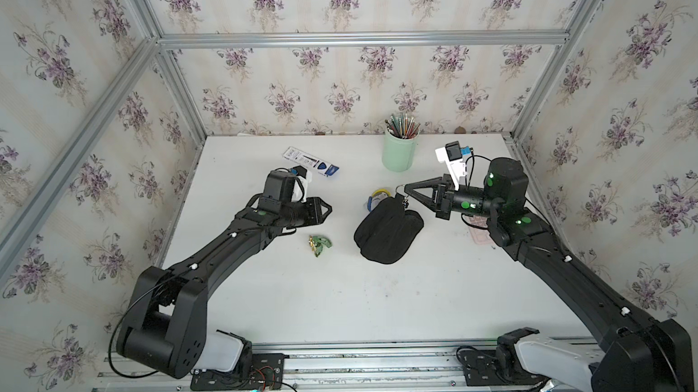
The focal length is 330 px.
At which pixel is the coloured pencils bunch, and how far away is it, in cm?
(404, 127), 107.1 cm
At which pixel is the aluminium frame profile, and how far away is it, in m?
(162, 40), 0.950 m
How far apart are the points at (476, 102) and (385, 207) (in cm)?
65.5
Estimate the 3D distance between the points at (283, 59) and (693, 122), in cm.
101.6
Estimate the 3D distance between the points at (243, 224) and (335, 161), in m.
0.564
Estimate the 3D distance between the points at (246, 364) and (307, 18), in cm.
87.4
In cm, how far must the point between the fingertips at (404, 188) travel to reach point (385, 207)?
6.8
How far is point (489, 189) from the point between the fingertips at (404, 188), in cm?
17.2
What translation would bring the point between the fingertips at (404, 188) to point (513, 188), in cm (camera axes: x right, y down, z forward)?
16.3, -1.1, -14.1
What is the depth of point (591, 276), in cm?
48.4
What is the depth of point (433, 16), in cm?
95.2
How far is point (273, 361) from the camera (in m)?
0.756
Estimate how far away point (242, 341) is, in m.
0.657
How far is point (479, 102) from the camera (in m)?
1.183
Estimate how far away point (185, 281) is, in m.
0.454
